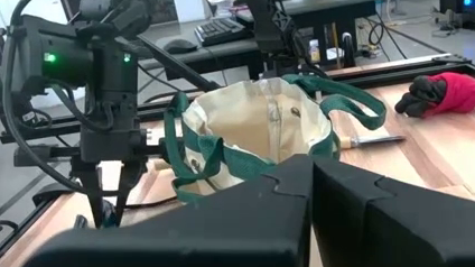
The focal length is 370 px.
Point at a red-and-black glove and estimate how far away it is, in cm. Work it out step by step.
Position in the image: (448, 91)
Edge pixels: (439, 76), (443, 111)
Span in the image = sqrt((443 - 439)**2 + (111 - 76)**2) = 35 px
Actual span ~ 5.7 cm
Depth = focal length * actual span / span in the image = 370 * 5.7 / 35 = 60.3 cm
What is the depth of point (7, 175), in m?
2.599
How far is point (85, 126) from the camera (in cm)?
37.7
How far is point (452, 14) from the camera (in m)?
4.440
